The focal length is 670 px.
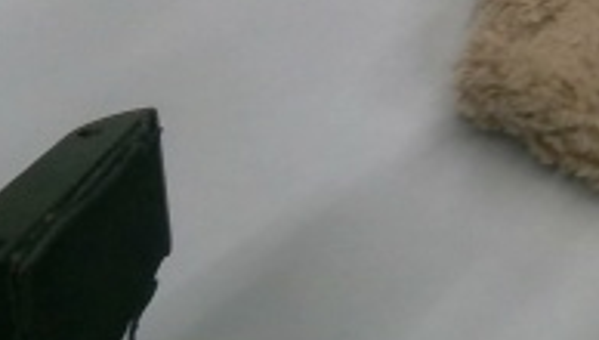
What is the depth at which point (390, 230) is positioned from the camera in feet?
0.473

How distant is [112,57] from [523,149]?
9.8 cm

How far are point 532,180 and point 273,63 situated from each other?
0.066 m

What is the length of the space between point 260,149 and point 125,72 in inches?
1.46

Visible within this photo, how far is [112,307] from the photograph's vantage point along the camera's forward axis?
0.085 metres

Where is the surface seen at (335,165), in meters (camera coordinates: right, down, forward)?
(0.008, -0.001, 0.150)

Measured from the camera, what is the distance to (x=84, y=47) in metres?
0.161

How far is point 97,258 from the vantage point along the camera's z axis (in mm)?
81

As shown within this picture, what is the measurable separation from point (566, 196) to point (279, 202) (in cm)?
6.5

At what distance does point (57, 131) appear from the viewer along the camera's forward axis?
152 millimetres

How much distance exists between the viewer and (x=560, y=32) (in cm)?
14.1

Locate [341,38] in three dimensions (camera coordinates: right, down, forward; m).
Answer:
(0.011, -0.033, 0.164)

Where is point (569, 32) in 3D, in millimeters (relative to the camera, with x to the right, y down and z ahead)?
(60, -30, 141)

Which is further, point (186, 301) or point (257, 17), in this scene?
point (257, 17)

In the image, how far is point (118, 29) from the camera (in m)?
0.163

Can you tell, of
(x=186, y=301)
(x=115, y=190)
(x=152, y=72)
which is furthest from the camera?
(x=152, y=72)

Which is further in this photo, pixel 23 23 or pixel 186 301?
pixel 23 23

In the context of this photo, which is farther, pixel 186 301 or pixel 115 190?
pixel 186 301

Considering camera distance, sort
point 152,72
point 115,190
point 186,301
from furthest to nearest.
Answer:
point 152,72 > point 186,301 > point 115,190

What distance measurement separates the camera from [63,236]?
7.3 centimetres

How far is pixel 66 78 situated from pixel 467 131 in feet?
0.305

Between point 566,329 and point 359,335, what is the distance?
4.3 centimetres

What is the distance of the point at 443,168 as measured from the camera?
150 mm
